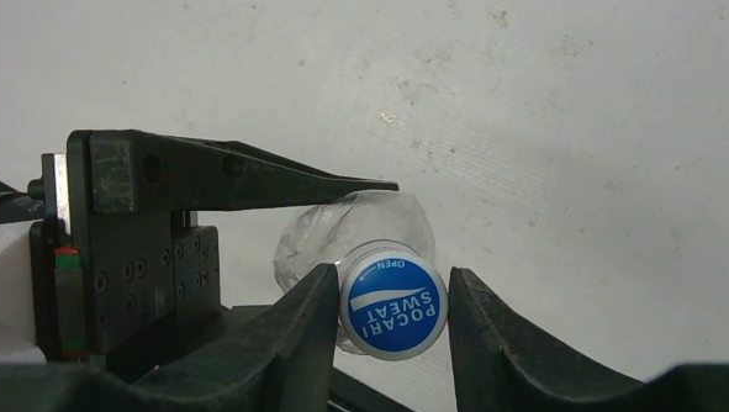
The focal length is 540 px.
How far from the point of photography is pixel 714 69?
1.421 ft

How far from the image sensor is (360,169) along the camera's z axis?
1.624 feet

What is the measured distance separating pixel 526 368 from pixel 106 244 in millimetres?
123

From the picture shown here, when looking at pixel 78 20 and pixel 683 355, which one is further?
pixel 78 20

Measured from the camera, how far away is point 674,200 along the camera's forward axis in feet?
1.423

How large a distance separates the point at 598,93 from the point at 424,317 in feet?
1.272

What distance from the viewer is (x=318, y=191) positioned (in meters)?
0.201

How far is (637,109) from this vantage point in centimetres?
44.5

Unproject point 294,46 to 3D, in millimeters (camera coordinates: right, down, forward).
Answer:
(-66, -152, 517)

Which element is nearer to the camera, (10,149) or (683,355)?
(683,355)

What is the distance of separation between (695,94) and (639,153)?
69mm

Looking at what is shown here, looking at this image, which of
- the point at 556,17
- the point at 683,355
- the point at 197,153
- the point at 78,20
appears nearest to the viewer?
the point at 197,153

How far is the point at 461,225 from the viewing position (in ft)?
1.548

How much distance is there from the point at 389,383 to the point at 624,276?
0.225 meters

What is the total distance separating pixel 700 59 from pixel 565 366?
1.535ft

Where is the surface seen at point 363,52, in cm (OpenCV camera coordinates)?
(0.0, -14.3, 50.2)

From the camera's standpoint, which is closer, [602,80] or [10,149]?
[602,80]

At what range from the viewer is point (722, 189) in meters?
0.426

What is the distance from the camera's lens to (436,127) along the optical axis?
1.583ft

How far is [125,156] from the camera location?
0.142 meters

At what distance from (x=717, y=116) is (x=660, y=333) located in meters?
0.190

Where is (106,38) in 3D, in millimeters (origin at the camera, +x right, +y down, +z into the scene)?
(-261, -170, 561)

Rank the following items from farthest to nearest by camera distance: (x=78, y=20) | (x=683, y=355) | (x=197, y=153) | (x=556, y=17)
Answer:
(x=78, y=20) > (x=556, y=17) > (x=683, y=355) > (x=197, y=153)
